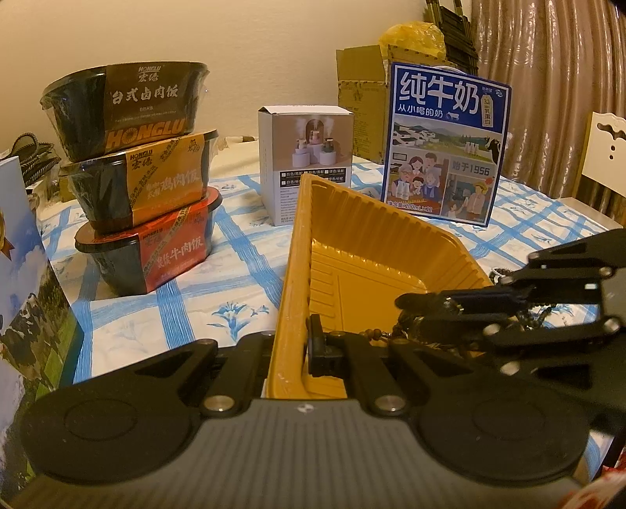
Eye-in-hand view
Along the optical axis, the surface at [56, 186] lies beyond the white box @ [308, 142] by 7.3 in.
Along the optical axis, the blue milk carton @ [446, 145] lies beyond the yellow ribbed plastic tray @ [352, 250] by 4.8 in.
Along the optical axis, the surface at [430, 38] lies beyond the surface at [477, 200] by 23.1 in.
